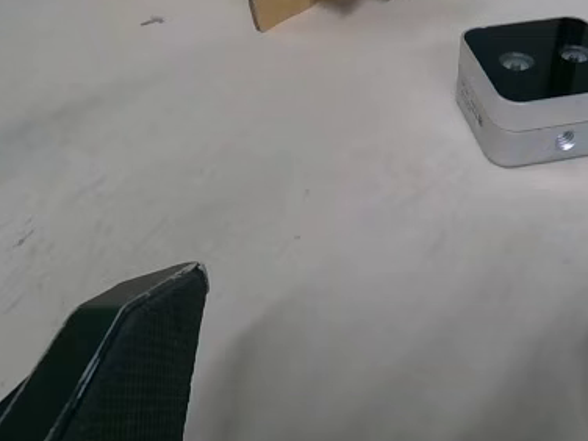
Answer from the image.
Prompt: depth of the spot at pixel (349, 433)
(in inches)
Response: 4.8 in.

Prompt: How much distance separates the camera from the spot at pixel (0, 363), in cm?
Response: 14.6 cm.

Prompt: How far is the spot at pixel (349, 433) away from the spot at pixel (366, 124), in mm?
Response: 105 mm.

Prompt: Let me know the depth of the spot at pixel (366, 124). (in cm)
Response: 19.7 cm.

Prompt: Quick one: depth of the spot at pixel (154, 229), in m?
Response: 0.172 m.

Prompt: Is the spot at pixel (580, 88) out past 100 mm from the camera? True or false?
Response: True.

